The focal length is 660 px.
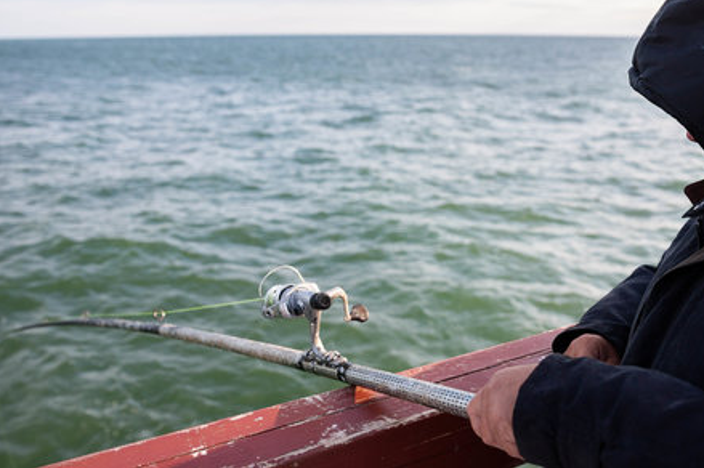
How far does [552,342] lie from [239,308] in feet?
24.2

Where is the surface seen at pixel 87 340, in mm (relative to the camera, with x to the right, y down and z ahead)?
(-3098, 1260, 8140)

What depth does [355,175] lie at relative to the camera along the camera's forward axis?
1582cm

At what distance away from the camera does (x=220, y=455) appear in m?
1.63

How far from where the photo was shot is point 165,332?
3088 millimetres

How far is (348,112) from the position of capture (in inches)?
1160

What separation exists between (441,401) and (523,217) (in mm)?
10640

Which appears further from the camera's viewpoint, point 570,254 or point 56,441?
point 570,254

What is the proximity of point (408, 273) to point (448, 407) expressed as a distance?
799 cm

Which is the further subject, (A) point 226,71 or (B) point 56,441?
(A) point 226,71

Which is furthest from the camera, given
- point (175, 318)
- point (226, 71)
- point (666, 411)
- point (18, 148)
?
point (226, 71)

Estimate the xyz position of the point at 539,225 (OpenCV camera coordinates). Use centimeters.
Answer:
(331, -16, 1137)

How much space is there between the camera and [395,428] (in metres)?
1.75

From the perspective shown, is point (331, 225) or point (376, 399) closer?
point (376, 399)

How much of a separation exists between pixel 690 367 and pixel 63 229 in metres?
12.3

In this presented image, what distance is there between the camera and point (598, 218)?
11.7 m

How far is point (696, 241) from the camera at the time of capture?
146 centimetres

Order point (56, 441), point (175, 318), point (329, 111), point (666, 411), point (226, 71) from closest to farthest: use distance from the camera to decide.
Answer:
1. point (666, 411)
2. point (56, 441)
3. point (175, 318)
4. point (329, 111)
5. point (226, 71)

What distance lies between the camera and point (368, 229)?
11.5 metres

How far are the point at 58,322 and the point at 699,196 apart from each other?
12.6ft

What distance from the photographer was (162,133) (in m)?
24.4

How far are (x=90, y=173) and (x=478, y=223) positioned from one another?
10070mm

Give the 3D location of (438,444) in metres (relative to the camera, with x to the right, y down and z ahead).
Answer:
(0.25, 0.60, 1.85)
